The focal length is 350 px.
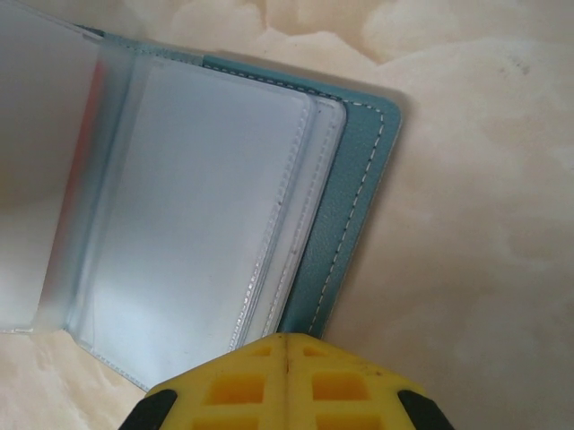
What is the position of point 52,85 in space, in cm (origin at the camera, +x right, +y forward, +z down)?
(-6.3, 9.4, -3.6)

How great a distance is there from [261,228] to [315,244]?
0.55 inches

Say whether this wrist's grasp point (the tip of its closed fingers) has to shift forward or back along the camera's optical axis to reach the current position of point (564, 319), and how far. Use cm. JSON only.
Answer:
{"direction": "back", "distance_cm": 1.9}

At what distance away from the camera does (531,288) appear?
77 millimetres

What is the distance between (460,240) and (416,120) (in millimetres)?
30

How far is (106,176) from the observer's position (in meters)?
0.11

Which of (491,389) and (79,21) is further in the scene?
(79,21)

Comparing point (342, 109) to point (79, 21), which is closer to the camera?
point (342, 109)

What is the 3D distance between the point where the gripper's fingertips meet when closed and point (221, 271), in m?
0.03

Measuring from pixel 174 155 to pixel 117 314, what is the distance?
0.05 meters

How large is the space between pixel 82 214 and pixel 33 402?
0.09 meters

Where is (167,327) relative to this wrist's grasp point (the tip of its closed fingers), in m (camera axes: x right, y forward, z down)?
(-0.036, 0.009, -0.004)

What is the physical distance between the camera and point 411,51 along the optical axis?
3.31 inches

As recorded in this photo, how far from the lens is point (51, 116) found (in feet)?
0.32

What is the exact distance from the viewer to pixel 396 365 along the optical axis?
0.09 metres

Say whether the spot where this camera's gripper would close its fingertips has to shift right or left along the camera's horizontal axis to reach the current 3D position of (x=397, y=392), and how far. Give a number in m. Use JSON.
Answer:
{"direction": "right", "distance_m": 0.019}

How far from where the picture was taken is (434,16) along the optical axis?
0.08 metres

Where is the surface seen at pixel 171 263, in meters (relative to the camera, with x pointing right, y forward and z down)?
(-0.033, 0.100, 0.013)

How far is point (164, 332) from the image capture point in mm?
103

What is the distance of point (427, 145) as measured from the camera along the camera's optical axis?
83 millimetres

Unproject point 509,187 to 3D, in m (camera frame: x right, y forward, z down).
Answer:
(0.049, 0.077, -0.007)

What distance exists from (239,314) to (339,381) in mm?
33

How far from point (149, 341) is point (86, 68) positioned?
0.08 meters

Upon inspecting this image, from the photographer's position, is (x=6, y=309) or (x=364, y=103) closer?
(x=364, y=103)

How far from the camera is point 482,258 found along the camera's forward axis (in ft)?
0.26
